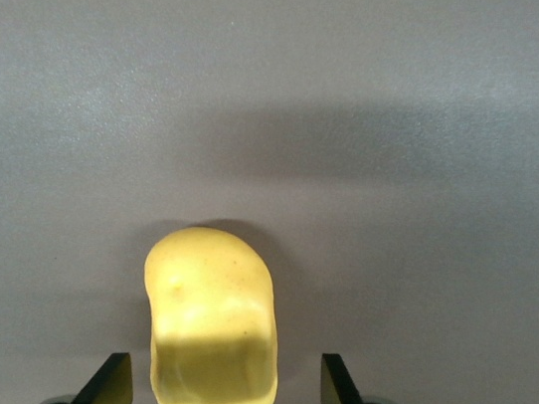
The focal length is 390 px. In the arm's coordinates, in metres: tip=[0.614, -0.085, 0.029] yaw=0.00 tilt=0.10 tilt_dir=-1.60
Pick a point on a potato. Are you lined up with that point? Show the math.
Potato: at (209, 284)
Going straight down, the gripper lands at: (226, 383)
Error right in the picture ≈ -0.004 m
Error up in the picture ≈ 0.047 m
Picture right, in the arm's axes = (cos(yaw), sin(yaw)) = (cos(0.00), sin(0.00)) = (1.000, 0.000)
Picture up, in the arm's axes = (-sin(yaw), cos(yaw)) = (0.000, 1.000)
Move = error right · picture right + error up · picture up = -0.004 · (1.000, 0.000) + 0.047 · (0.000, 1.000) = (-0.004, 0.047) m
New position = tip + move = (0.614, -0.085) + (-0.004, 0.047) = (0.610, -0.038) m
Length of the move = √((-0.004)² + 0.047²) = 0.047 m
Lined up (within 0.02 m)? 0.047 ≥ 0.02, so no
